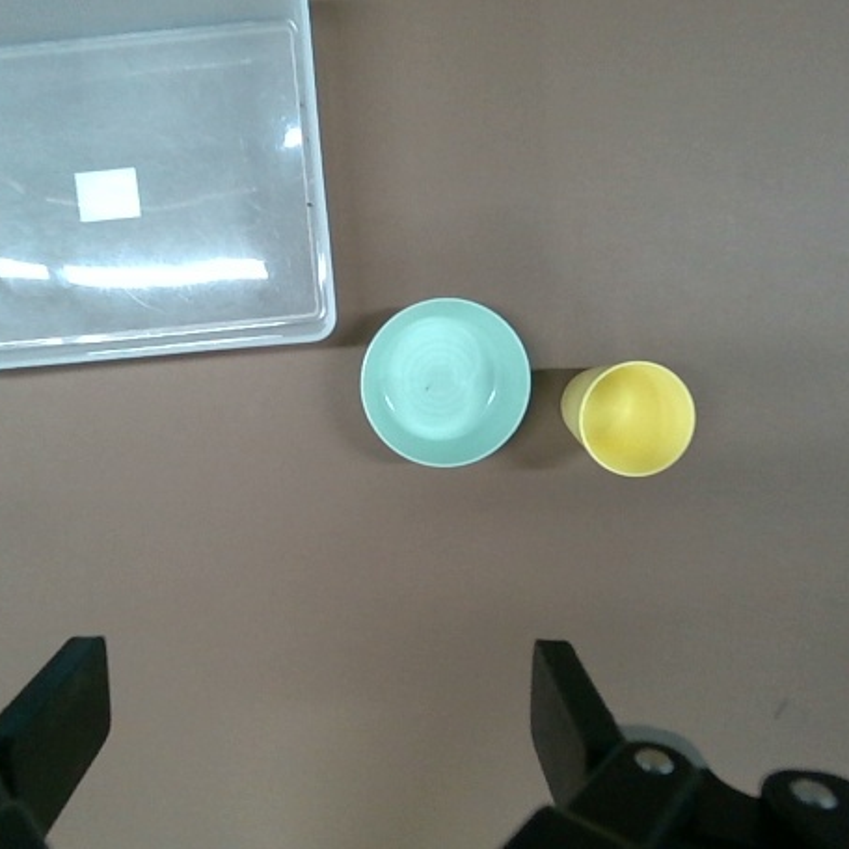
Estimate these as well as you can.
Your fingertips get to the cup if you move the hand 20.8 centimeters right, 2.4 centimeters up and 36.8 centimeters forward.
